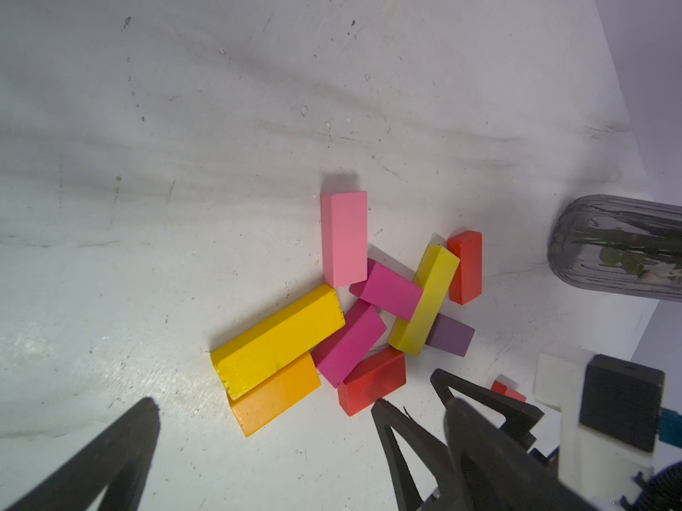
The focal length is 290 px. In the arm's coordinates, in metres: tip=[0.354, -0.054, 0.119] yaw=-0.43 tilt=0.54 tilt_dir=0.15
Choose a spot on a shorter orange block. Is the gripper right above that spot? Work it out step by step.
Shorter orange block: at (296, 380)
Where the gripper would land: (235, 309)
Offset right in the image ≈ 0.036 m
Offset up in the image ≈ -0.050 m
Image right, in the arm's axes = (cos(yaw), sin(yaw)) = (cos(-0.43), sin(-0.43)) = (0.909, -0.417)
Image up, in the arm's axes = (-sin(yaw), cos(yaw)) = (0.417, 0.909)
Move = offset right × image right + offset up × image up = 0.036 × (0.909, -0.417) + (-0.050) × (0.417, 0.909) = (0.012, -0.060) m
New position = tip + move = (0.354, -0.054) + (0.012, -0.060) = (0.366, -0.114) m
Length of the move = √(0.012² + (-0.060)²) = 0.061 m
Lined up (within 0.02 m)? 0.061 ≥ 0.02, so no
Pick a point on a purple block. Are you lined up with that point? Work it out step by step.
Purple block: at (449, 337)
Where the gripper would land: (235, 309)
Offset right in the image ≈ 0.191 m
Offset up in the image ≈ -0.055 m
Image right, in the arm's axes = (cos(yaw), sin(yaw)) = (cos(-0.43), sin(-0.43)) = (0.909, -0.417)
Image up, in the arm's axes = (-sin(yaw), cos(yaw)) = (0.417, 0.909)
Move = offset right × image right + offset up × image up = 0.191 × (0.909, -0.417) + (-0.055) × (0.417, 0.909) = (0.151, -0.130) m
New position = tip + move = (0.354, -0.054) + (0.151, -0.130) = (0.505, -0.184) m
Length of the move = √(0.151² + (-0.130)²) = 0.199 m
Lined up (within 0.02 m)? 0.199 ≥ 0.02, so no
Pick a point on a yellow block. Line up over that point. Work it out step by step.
Yellow block: at (284, 336)
Where the gripper would land: (235, 309)
Offset right in the image ≈ 0.028 m
Offset up in the image ≈ -0.017 m
Image right, in the arm's axes = (cos(yaw), sin(yaw)) = (cos(-0.43), sin(-0.43)) = (0.909, -0.417)
Image up, in the arm's axes = (-sin(yaw), cos(yaw)) = (0.417, 0.909)
Move = offset right × image right + offset up × image up = 0.028 × (0.909, -0.417) + (-0.017) × (0.417, 0.909) = (0.018, -0.027) m
New position = tip + move = (0.354, -0.054) + (0.018, -0.027) = (0.372, -0.081) m
Length of the move = √(0.018² + (-0.027)²) = 0.032 m
Already lined up (within 0.02 m)? 0.032 ≥ 0.02, so no
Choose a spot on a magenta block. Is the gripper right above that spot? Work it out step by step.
Magenta block: at (338, 354)
Where the gripper would land: (235, 309)
Offset right in the image ≈ 0.070 m
Offset up in the image ≈ -0.039 m
Image right, in the arm's axes = (cos(yaw), sin(yaw)) = (cos(-0.43), sin(-0.43)) = (0.909, -0.417)
Image up, in the arm's axes = (-sin(yaw), cos(yaw)) = (0.417, 0.909)
Move = offset right × image right + offset up × image up = 0.070 × (0.909, -0.417) + (-0.039) × (0.417, 0.909) = (0.047, -0.065) m
New position = tip + move = (0.354, -0.054) + (0.047, -0.065) = (0.401, -0.119) m
Length of the move = √(0.047² + (-0.065)²) = 0.080 m
Lined up (within 0.02 m)? 0.080 ≥ 0.02, so no
